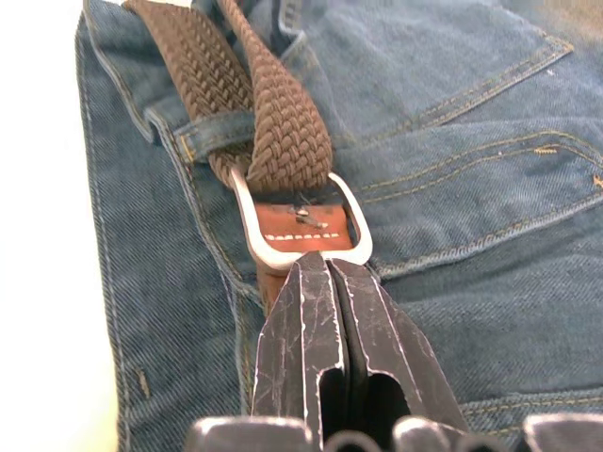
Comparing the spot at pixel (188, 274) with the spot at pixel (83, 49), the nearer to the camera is the spot at pixel (188, 274).
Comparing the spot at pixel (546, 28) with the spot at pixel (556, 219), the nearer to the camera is the spot at pixel (556, 219).
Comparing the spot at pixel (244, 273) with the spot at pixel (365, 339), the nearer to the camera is the spot at pixel (365, 339).
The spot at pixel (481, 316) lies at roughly 131 mm from the camera.
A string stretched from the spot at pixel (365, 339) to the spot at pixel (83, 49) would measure 222 mm.
